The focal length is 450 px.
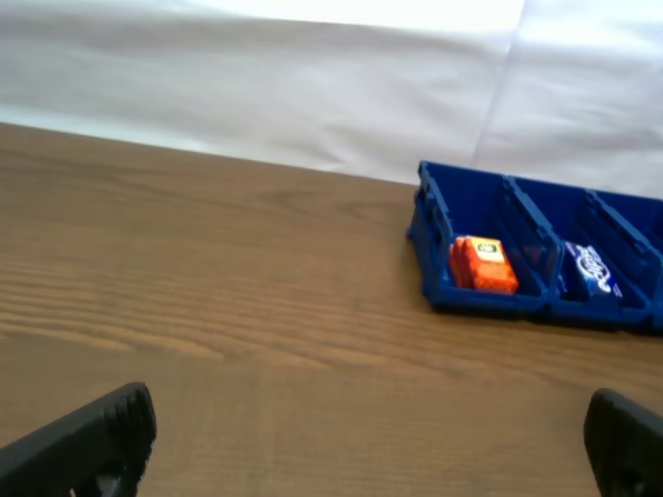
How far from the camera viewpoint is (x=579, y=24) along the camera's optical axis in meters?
0.500

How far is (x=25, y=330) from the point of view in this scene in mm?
316

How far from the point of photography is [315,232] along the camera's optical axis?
0.481 meters

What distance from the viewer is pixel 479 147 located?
0.580 m

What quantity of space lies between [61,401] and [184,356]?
7.3 centimetres

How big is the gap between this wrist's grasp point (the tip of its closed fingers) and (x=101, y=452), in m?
0.051

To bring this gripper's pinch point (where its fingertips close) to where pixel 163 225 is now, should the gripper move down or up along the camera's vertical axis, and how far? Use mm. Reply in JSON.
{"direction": "up", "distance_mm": 58}

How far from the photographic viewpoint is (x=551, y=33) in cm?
50.5

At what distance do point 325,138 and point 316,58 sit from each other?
0.098 metres

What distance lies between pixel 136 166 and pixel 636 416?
564 mm

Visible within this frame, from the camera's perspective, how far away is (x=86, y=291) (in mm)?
356

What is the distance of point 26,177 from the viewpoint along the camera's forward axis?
48.8cm

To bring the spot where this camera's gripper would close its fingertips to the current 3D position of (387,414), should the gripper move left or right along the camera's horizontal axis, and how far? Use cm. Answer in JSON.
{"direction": "right", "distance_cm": 3.1}

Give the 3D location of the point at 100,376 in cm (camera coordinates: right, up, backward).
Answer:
(-14.7, -8.1, -29.3)

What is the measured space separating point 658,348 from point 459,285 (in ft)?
0.650

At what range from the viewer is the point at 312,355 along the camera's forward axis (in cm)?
33.2

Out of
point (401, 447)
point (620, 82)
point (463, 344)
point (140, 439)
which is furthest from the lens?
point (620, 82)

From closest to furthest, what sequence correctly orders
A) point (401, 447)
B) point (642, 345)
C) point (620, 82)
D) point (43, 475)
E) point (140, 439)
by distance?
point (43, 475), point (140, 439), point (401, 447), point (642, 345), point (620, 82)

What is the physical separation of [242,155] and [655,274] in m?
0.487

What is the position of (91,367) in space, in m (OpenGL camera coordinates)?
(-0.154, -0.077, -0.298)

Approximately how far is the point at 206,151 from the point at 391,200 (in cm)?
25.5

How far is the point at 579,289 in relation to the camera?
0.387 meters

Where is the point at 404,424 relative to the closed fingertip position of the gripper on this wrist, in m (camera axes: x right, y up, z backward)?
(0.042, -0.080, -0.196)

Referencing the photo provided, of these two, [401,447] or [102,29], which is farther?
[102,29]

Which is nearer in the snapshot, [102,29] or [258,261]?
[258,261]

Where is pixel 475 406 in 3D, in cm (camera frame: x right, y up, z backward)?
(10.3, -11.3, -31.2)

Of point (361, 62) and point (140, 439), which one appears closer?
point (140, 439)
